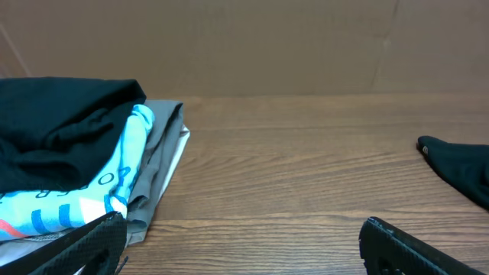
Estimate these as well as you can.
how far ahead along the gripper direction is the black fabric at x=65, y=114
18.3 centimeters
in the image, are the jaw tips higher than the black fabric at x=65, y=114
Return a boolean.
false
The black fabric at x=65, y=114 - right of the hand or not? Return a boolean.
false
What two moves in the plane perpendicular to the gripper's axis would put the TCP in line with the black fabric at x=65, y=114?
left by 19.8 centimeters, down by 2.3 centimeters
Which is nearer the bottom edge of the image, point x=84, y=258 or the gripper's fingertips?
point x=84, y=258
